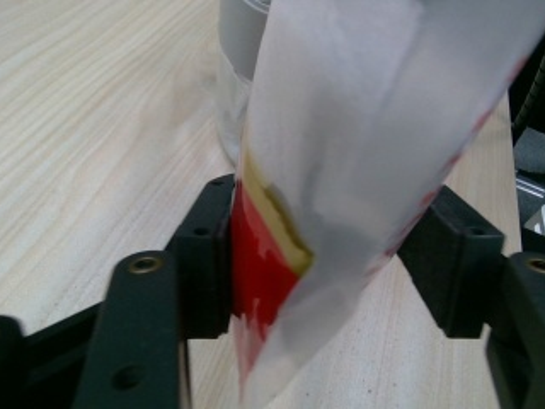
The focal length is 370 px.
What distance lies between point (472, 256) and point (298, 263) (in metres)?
0.037

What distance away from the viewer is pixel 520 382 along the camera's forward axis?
2.51 inches

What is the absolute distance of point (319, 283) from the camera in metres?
0.080

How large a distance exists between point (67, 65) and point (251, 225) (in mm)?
256

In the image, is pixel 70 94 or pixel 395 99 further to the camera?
pixel 70 94

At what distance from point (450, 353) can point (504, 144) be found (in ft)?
0.652

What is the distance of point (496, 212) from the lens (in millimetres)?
247

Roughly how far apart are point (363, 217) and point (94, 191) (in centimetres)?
18.3

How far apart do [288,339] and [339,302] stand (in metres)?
0.017

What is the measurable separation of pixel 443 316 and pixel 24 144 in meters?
0.238

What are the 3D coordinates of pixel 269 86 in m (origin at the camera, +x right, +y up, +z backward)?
(0.000, 0.021, -0.067)

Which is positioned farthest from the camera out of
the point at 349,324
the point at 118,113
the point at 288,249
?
the point at 118,113

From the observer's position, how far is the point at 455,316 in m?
0.080

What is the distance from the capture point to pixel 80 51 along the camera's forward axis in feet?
0.918

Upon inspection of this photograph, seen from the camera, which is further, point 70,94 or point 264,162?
point 70,94

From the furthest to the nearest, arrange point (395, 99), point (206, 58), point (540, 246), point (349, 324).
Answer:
point (540, 246), point (206, 58), point (349, 324), point (395, 99)

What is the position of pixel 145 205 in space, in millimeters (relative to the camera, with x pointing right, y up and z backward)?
(-70, -1, -210)

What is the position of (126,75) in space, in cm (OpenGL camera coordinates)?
(-10.4, 9.2, -27.2)

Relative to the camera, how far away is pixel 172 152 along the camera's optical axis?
0.236 meters

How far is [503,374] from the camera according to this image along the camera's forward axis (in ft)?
0.221

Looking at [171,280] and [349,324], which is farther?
[349,324]

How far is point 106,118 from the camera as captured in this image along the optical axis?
24.4 cm

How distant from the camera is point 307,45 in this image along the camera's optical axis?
58mm
